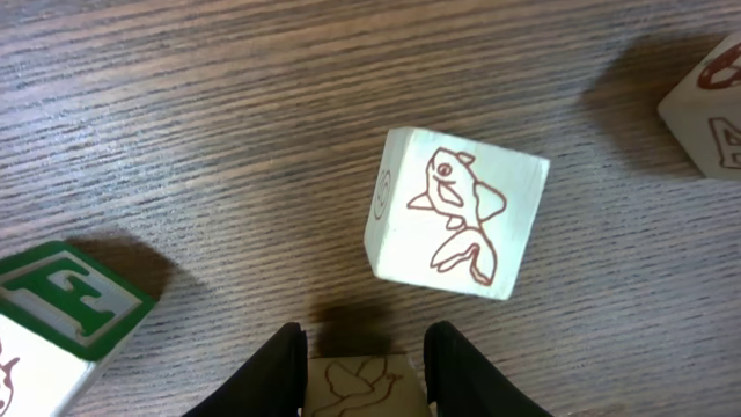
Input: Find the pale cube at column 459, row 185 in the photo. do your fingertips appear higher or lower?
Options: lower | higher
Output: lower
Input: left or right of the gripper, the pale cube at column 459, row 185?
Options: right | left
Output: right
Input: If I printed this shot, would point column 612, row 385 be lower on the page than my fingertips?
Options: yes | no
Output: yes
